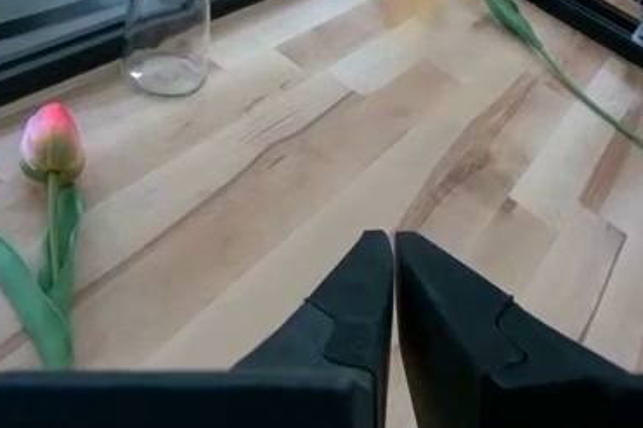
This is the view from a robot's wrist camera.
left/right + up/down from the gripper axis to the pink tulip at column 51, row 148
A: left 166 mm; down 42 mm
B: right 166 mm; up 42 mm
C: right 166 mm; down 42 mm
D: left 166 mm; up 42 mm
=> A
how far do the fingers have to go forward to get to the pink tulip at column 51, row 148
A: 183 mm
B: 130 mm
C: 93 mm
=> A
